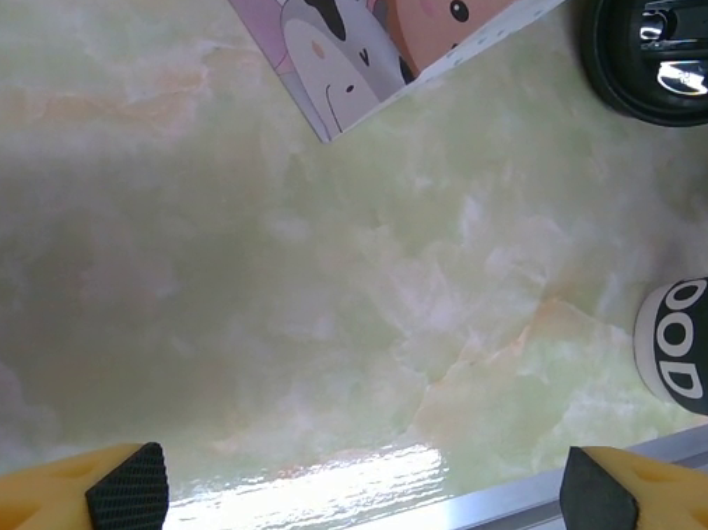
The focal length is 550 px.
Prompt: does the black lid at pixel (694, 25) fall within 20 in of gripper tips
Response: yes

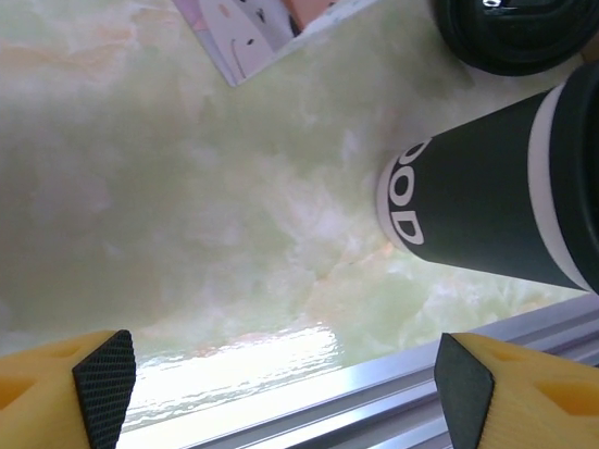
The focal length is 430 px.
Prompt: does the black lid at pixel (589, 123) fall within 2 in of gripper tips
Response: no

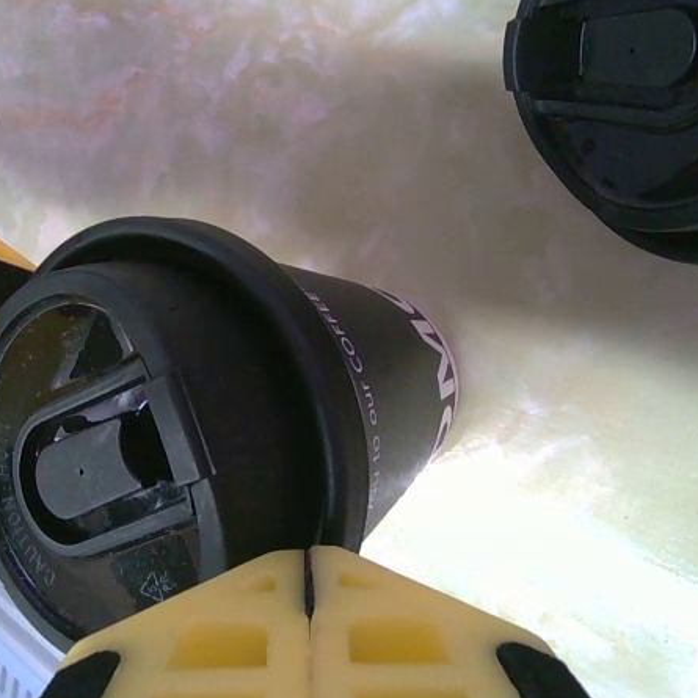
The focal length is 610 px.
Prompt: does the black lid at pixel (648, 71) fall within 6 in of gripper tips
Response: yes

